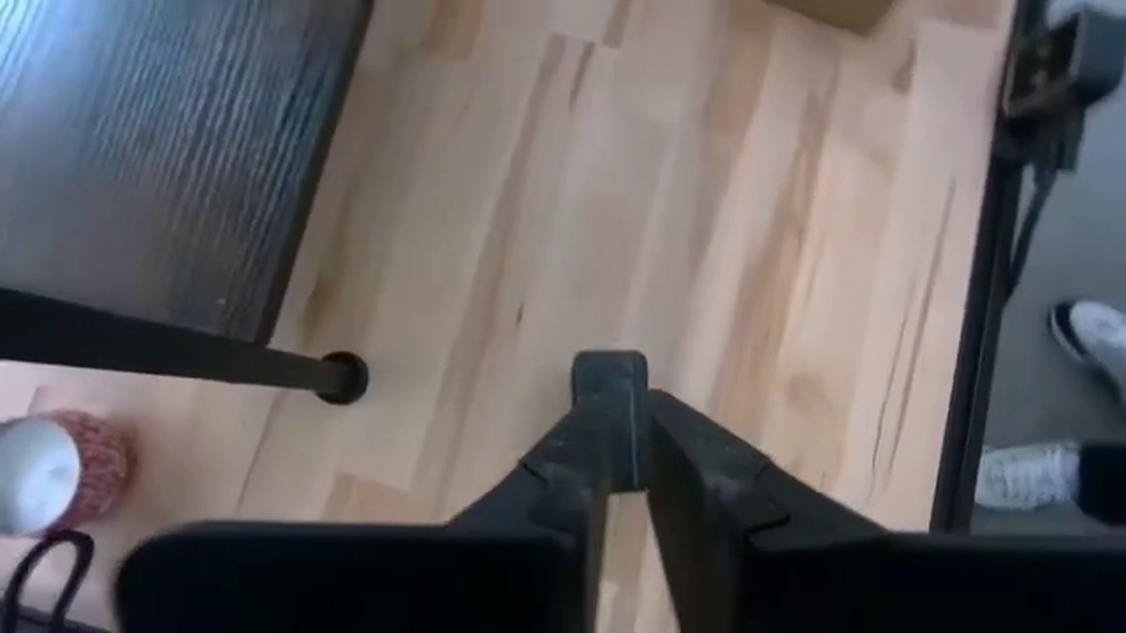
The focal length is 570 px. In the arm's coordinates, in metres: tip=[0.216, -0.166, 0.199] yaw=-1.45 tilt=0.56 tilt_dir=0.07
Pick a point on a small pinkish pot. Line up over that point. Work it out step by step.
Small pinkish pot: at (64, 473)
Spot straight below the gripper: (577, 436)
Offset right in the picture ≈ -0.248 m
Offset up in the picture ≈ -0.017 m
Picture right, in the arm's axes = (cos(yaw), sin(yaw)) = (cos(-1.45), sin(-1.45)) = (0.121, -0.993)
Picture up, in the arm's axes = (-sin(yaw), cos(yaw)) = (0.993, 0.121)
Move = offset right × picture right + offset up × picture up = -0.248 × (0.121, -0.993) + (-0.017) × (0.993, 0.121) = (-0.047, 0.244) m
Goal = tip + move = (0.216, -0.166) + (-0.047, 0.244) = (0.169, 0.078) m
Distance to move = √((-0.047)² + 0.244²) = 0.248 m
Lined up before moving (within 0.02 m)? 0.248 ≥ 0.02, so no
